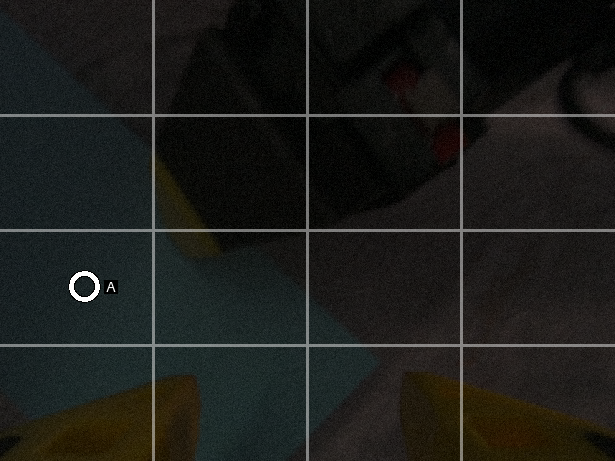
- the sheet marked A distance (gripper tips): 0.104 m
